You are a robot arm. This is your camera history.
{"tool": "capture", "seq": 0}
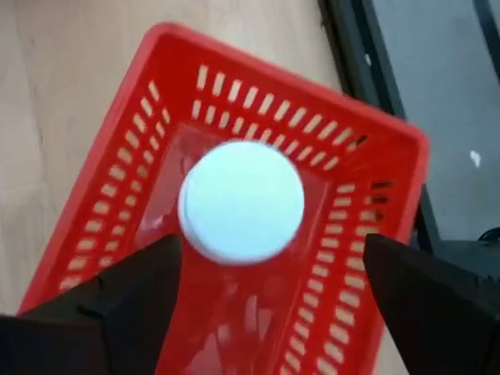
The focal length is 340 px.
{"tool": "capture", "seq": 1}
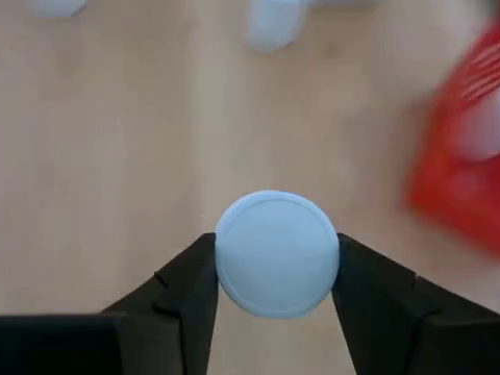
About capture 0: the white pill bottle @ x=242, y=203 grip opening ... 4 cm
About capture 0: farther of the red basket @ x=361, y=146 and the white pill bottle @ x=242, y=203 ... the red basket
